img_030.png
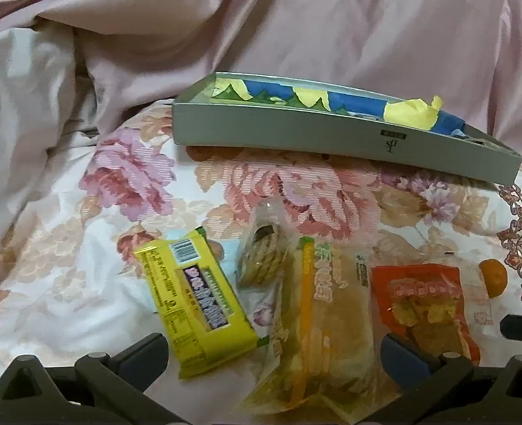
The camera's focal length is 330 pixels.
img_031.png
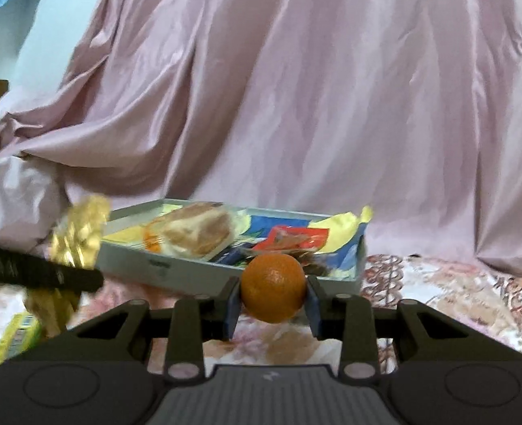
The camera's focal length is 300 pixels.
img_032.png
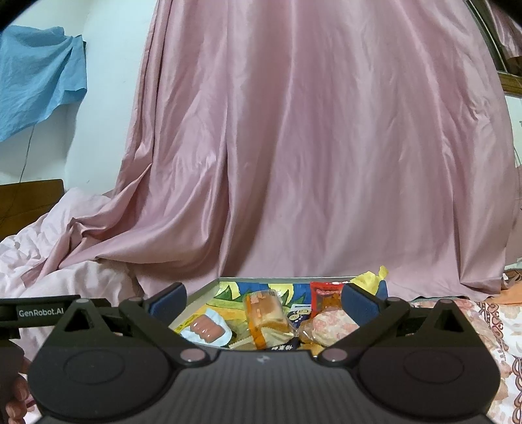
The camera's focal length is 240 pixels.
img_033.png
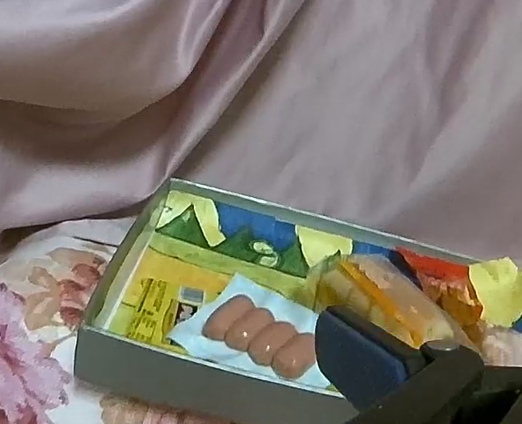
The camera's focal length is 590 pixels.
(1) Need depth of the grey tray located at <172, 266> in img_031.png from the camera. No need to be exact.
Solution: about 0.24 meters
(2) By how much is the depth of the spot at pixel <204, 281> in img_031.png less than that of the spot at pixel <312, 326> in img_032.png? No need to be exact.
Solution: 0.04 meters
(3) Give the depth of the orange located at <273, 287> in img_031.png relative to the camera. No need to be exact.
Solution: about 0.12 meters
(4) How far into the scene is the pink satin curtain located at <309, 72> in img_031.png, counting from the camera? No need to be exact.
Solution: about 0.50 meters
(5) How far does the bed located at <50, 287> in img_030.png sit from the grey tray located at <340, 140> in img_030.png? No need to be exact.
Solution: about 0.26 meters
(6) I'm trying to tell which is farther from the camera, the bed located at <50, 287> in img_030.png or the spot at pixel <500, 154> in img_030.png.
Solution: the spot at pixel <500, 154> in img_030.png
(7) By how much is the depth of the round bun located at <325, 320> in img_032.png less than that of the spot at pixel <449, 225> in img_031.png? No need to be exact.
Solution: 0.21 meters
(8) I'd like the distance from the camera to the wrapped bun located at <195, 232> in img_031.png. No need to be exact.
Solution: about 0.27 meters
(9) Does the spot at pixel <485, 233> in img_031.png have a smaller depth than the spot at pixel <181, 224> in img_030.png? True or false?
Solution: false
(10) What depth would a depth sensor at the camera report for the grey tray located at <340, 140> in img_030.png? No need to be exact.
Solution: about 0.26 meters
